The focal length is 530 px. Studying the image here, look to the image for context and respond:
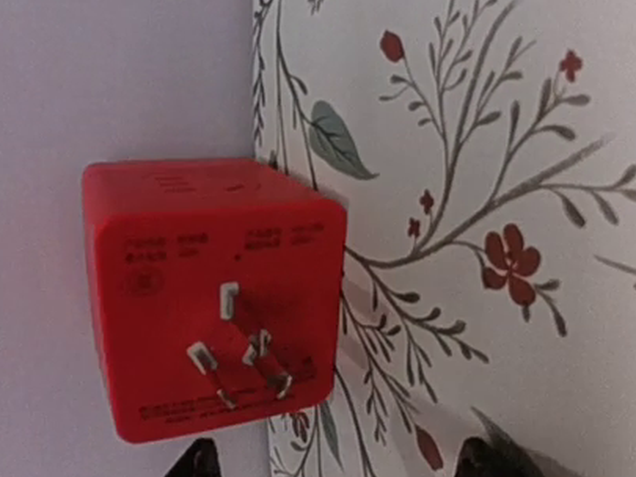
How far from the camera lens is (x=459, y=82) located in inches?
3.57

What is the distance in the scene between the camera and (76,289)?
0.551ft

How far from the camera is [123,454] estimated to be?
182 mm

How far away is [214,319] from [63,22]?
111 mm

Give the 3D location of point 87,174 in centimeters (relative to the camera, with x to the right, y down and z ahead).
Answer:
(-6.8, -1.8, 14.8)

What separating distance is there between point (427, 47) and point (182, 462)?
8.9cm

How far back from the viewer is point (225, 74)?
180 mm

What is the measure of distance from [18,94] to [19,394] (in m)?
0.101

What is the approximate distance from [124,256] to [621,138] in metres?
0.094

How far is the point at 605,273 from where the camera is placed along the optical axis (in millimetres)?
68

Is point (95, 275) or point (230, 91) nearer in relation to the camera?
point (95, 275)

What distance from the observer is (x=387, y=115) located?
0.366 feet

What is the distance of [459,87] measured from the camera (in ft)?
0.298

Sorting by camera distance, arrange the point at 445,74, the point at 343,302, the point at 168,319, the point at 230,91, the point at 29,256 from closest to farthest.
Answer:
1. the point at 445,74
2. the point at 168,319
3. the point at 343,302
4. the point at 29,256
5. the point at 230,91

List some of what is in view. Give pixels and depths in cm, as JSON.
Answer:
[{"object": "plug", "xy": [217, 317], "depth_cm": 12.2}]

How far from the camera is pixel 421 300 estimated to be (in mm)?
108

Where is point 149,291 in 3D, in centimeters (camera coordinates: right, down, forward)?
(-3.6, 1.2, 11.2)

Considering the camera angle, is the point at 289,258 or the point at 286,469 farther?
the point at 286,469
